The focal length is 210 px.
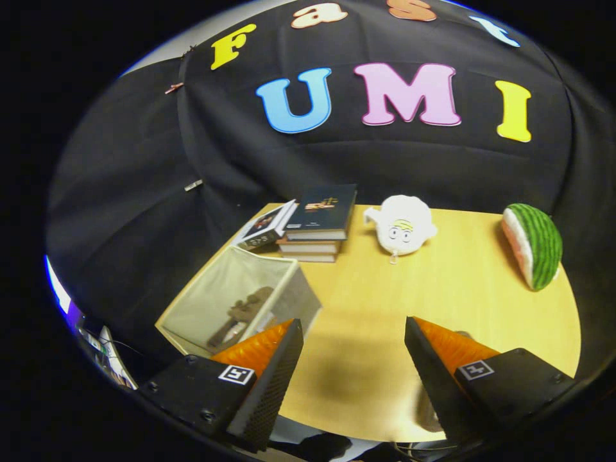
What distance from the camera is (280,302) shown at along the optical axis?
1.004ft

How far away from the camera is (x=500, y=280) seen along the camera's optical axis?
32.3cm

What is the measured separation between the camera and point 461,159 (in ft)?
1.858

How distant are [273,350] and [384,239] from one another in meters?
0.452

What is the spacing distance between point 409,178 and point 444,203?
189mm

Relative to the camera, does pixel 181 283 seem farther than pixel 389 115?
Yes

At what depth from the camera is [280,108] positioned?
70.3cm

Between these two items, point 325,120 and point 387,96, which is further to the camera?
point 325,120

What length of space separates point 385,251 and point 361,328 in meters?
0.254

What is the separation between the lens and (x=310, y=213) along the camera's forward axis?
567 millimetres

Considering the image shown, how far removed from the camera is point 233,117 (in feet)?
2.547

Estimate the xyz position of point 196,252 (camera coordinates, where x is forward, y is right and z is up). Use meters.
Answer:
(1.022, -0.614, -0.121)

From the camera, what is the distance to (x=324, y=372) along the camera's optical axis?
30.4 cm

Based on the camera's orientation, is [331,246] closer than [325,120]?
Yes

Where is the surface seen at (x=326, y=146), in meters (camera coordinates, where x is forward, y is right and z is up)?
(0.750, 0.058, 0.372)

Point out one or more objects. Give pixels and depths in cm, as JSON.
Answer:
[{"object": "table", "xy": [452, 289], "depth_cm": 36.4}]

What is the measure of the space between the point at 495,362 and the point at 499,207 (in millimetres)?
897

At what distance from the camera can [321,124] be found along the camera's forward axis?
69.8 cm
